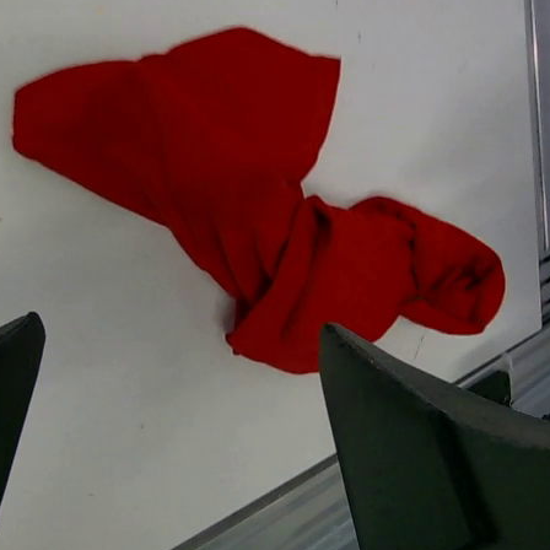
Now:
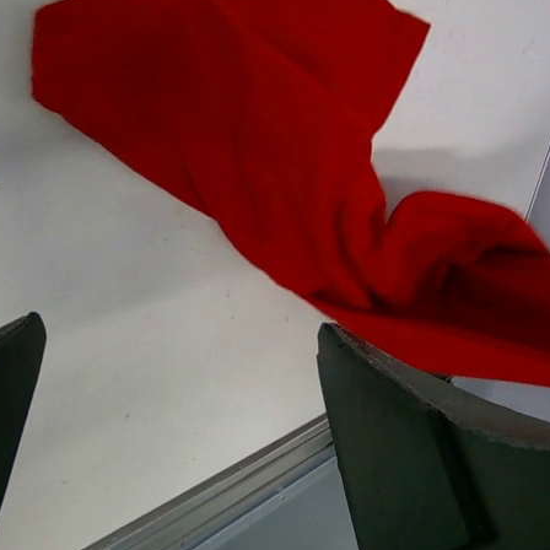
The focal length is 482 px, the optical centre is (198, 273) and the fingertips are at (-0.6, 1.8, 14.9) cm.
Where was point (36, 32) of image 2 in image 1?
[15, 106]
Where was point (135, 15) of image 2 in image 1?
[83, 83]
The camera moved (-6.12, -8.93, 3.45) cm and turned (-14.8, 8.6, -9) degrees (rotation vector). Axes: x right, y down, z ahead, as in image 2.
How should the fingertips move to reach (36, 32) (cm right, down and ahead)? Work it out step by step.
Match in image 1: (15, 106)
Lens distortion: small
Corrected for the turn = (15, 106) rotated by (14.8, -8.6, 9) degrees = (-63, -113)
Parallax in y = -113 - 32 = -145 px
Pixels from centre = -113 - 273 = -386 px
Depth = (focal length · move down - pixels from centre · move ahead) / parallax = (482 · (-8.93) - (-386) · 3.45) / (-145) = (-4304.26 - (-1331.7)) / (-145) = -2972.56 / (-145) = 20.5 cm
Right of the camera ≈ -7.0 cm
Down from the camera ≈ -10.4 cm
From the fingertips = (right, down, depth) - fingertips = (-7.0, -10.4, 20.5) - (-0.6, 1.8, 14.9) = (-6.4, -12.2, 5.6) cm
Would closing now pinch that exact spot? no
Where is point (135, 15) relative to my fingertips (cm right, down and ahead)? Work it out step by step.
Match in image 1: (83, 83)
Lens distortion: small
Corrected for the turn = (83, 83) rotated by (14.8, -8.6, 9) degrees = (27, -123)
Parallax in y = -123 - 15 = -138 px
Pixels from centre = -123 - 273 = -396 px
Depth = (focal length · move down - pixels from centre · move ahead) / parallax = (482 · (-8.93) - (-396) · 3.45) / (-138) = (-4304.26 - (-1366.2)) / (-138) = -2938.06 / (-138) = 21.3 cm
Right of the camera ≈ -2.8 cm
Down from the camera ≈ -11.6 cm
From the fingertips = (right, down, depth) - fingertips = (-2.8, -11.6, 21.3) - (-0.6, 1.8, 14.9) = (-2.2, -13.4, 6.4) cm
Would closing now pinch that exact spot? no
